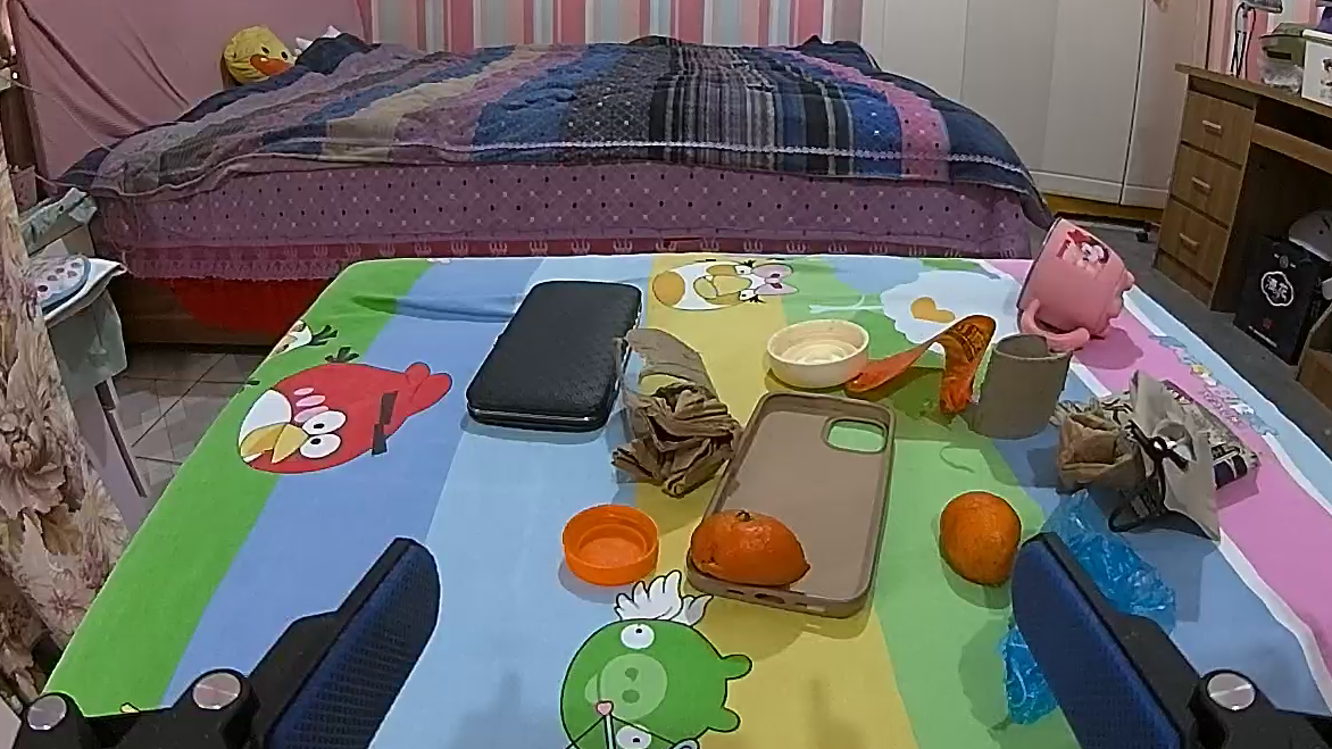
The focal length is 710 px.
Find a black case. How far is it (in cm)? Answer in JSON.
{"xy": [557, 371], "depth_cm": 39.3}
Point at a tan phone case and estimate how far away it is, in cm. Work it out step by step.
Pixel: (813, 494)
Endpoints: (719, 484), (885, 515)
Size in the image = √((885 − 719)² + (515 − 484)²) = 169 px
Physical size ≈ 7.9 cm
Depth = focal length × physical size / size in the image = 710 × 7.9 / 169 = 33.2 cm
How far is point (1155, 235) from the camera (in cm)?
246.8
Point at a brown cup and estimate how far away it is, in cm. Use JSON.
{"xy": [1025, 399], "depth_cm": 35.5}
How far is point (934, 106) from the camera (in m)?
1.24
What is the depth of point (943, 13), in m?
2.28
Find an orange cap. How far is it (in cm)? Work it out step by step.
Pixel: (609, 543)
Endpoints: (563, 545), (658, 545)
Size in the image = 658 − 563 = 95 px
Physical size ≈ 4.1 cm
Depth = focal length × physical size / size in the image = 710 × 4.1 / 95 = 30.6 cm
